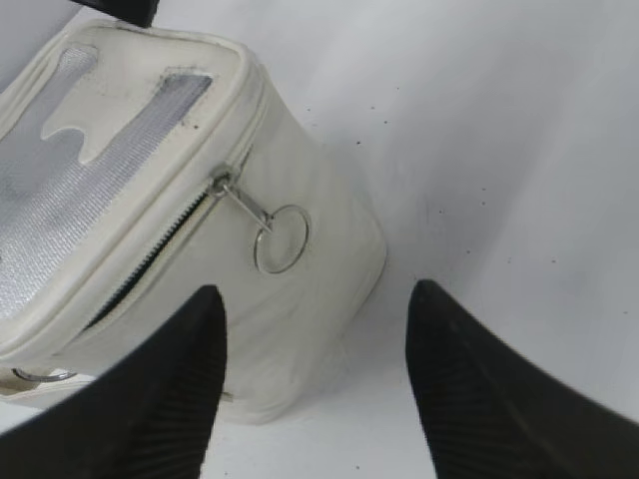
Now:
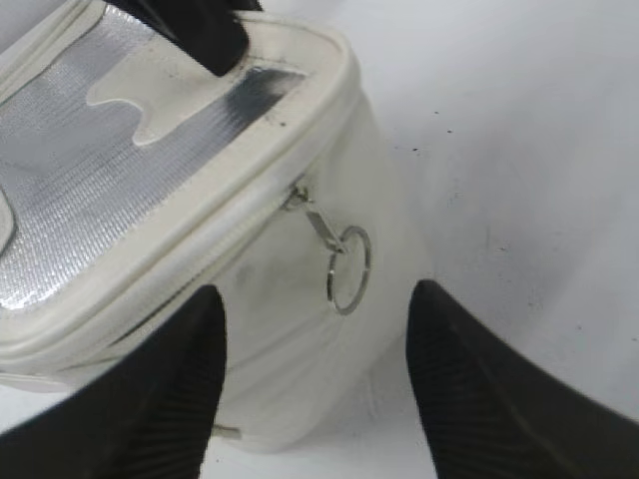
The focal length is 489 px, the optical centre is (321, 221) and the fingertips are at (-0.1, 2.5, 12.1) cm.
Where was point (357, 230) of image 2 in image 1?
[295, 208]
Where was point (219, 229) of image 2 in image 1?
[156, 220]
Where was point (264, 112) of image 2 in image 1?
[180, 118]
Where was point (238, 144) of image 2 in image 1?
[161, 148]
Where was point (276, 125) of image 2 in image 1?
[190, 128]
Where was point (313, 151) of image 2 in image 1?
[224, 144]
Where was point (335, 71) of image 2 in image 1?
[235, 74]
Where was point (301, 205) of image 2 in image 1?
[226, 191]
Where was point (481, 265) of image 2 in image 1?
[423, 228]
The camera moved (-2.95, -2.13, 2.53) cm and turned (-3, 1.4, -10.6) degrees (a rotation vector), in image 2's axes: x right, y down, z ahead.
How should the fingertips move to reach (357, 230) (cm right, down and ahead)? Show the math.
Match in image 1: (295, 208)
Lens distortion: small
Corrected for the turn = (295, 208) rotated by (3, -1.4, 10.6) degrees = (288, 177)
Shift in x = 288 - 357 = -69 px
Pixels from centre = 288 - 321 = -33 px
Depth = (focal length · move right - pixels from centre · move ahead) / shift = (489 · (-2.95) - (-33) · 2.53) / (-69) = (-1442.55 - (-83.49)) / (-69) = -1359.06 / (-69) = 19.7 cm
Right of the camera = (x - centre x) · depth / focal length = (357 - 321) · 19.7 / 489 = 1.5 cm
Down from the camera = (y - centre y) · depth / focal length = (230 - 221) · 19.7 / 489 = 0.4 cm
Offset = (right, down, depth) - fingertips = (1.5, 0.4, 19.7) - (-0.1, 2.5, 12.1) = (1.6, -2.1, 7.6) cm
Between the fingers? no
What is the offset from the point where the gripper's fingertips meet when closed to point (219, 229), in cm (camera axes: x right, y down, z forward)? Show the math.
Match in image 1: (156, 220)
Lens distortion: small
Corrected for the turn = (156, 220) rotated by (3, -1.4, 10.6) degrees = (148, 163)
Shift in x = 148 - 219 = -71 px
Pixels from centre = 148 - 321 = -173 px
Depth = (focal length · move right - pixels from centre · move ahead) / shift = (489 · (-2.95) - (-173) · 2.53) / (-71) = (-1442.55 - (-437.69)) / (-71) = -1004.86 / (-71) = 14.2 cm
Right of the camera = (x - centre x) · depth / focal length = (219 - 321) · 14.2 / 489 = -3.0 cm
Down from the camera = (y - centre y) · depth / focal length = (229 - 221) · 14.2 / 489 = 0.2 cm
Offset = (right, down, depth) - fingertips = (-3.0, 0.2, 14.2) - (-0.1, 2.5, 12.1) = (-2.9, -2.3, 2.1) cm
Between the fingers? no
